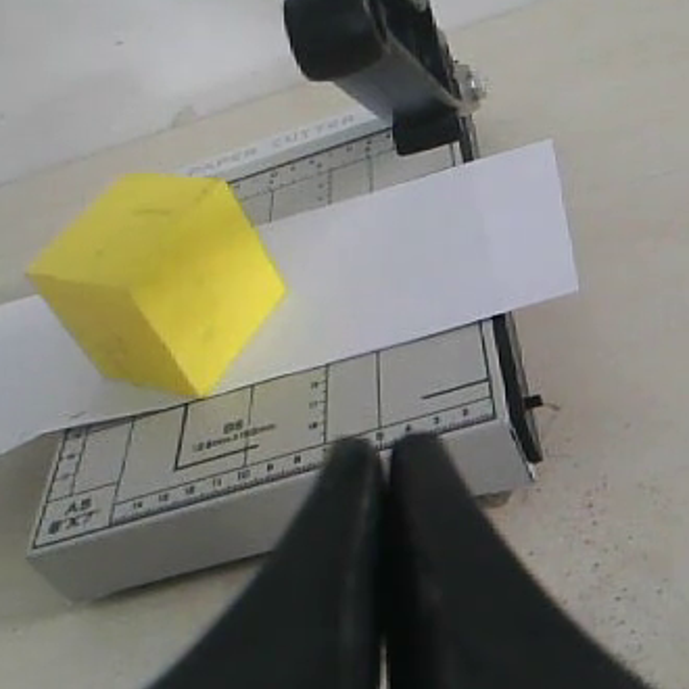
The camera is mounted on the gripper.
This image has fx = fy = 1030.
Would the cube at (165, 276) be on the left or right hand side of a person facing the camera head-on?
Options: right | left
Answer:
right
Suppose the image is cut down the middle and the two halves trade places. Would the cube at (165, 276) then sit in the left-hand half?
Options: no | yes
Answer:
no
